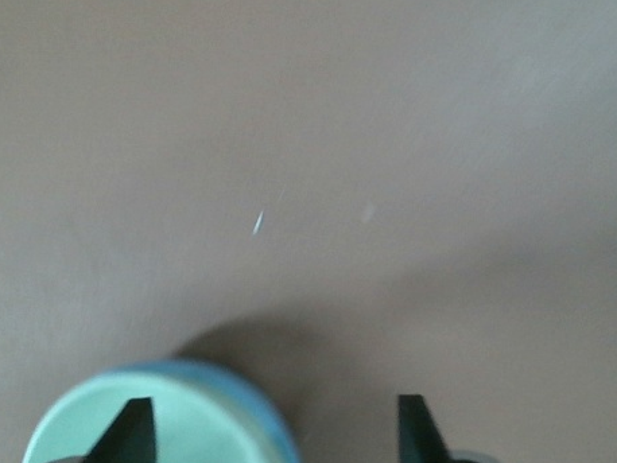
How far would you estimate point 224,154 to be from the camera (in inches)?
10.87

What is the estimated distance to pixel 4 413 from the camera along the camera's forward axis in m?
0.306

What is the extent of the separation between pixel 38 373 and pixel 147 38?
0.200 m

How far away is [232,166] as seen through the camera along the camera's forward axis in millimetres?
276

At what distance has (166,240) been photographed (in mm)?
284

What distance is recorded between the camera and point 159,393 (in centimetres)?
23.8

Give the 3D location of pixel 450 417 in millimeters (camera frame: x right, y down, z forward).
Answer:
(73, 96, 267)

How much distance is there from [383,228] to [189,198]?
10.4 cm

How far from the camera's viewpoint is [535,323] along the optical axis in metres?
0.258

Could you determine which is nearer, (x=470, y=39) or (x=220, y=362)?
(x=470, y=39)

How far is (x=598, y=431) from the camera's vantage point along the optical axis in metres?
0.257

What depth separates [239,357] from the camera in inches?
11.11

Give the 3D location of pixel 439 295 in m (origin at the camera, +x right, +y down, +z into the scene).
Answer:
(0.066, 0.032, 0.264)

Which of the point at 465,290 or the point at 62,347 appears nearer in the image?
the point at 465,290

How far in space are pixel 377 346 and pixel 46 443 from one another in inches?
6.23

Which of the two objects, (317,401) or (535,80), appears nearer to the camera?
(535,80)

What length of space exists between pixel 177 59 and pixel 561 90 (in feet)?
0.642

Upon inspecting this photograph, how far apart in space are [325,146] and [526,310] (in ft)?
0.426

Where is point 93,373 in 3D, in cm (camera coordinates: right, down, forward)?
(-12.2, 8.1, 29.6)

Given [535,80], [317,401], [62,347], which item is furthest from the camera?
[62,347]

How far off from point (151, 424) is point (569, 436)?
0.212m

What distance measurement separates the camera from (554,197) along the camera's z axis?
25.3 cm

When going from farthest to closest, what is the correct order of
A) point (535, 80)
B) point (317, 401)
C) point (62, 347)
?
1. point (62, 347)
2. point (317, 401)
3. point (535, 80)
